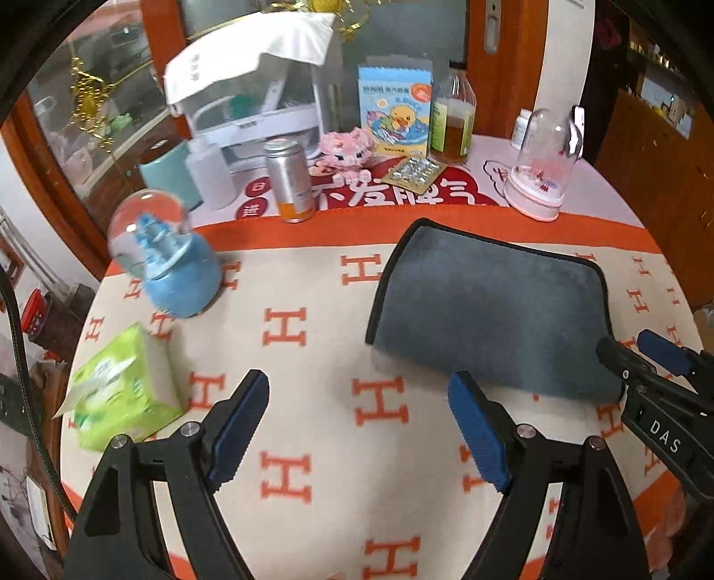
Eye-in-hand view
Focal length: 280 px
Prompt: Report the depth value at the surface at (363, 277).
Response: The camera is 30.3 cm from the surface at (363, 277).

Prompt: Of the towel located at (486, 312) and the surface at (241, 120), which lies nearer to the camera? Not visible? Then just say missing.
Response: The towel located at (486, 312) is closest.

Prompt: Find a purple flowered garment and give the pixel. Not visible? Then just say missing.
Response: missing

